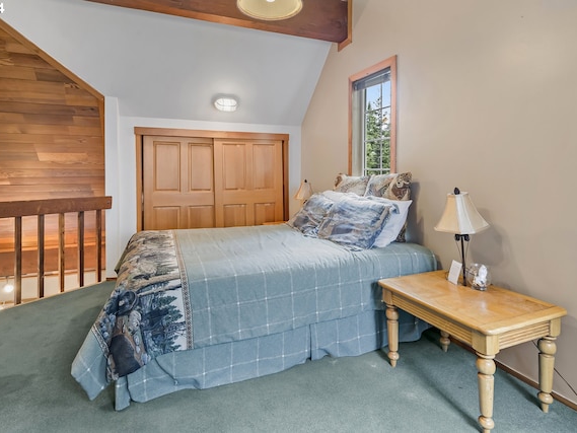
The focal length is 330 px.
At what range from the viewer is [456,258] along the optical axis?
218cm

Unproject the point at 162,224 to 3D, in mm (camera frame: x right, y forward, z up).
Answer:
(-1600, 4125, -103)

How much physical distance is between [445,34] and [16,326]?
3.75 metres

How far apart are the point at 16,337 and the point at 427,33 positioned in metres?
3.62

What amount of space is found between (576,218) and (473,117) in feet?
2.67

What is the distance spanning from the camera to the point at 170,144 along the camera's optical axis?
410 centimetres

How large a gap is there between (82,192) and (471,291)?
486 centimetres

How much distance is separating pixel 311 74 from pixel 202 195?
6.61 feet

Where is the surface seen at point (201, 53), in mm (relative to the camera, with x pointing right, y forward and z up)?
(-901, 3354, 1684)

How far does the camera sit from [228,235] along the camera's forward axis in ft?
9.13

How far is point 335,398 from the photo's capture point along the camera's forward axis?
64.5 inches

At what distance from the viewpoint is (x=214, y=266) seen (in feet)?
6.00

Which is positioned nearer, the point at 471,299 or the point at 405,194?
the point at 471,299

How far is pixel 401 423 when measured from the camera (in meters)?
1.46

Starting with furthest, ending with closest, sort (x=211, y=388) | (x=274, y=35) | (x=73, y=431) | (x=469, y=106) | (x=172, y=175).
(x=172, y=175)
(x=274, y=35)
(x=469, y=106)
(x=211, y=388)
(x=73, y=431)

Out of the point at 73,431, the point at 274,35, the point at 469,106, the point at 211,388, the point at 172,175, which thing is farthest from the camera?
the point at 172,175

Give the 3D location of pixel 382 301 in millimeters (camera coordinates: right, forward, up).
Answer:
(574, 2003, -519)

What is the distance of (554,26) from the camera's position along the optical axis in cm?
162

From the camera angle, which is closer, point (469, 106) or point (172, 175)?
point (469, 106)

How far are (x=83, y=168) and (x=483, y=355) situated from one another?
4.82 m

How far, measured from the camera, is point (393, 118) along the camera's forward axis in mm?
2687

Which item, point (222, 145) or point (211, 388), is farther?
point (222, 145)

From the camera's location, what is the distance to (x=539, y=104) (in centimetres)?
169
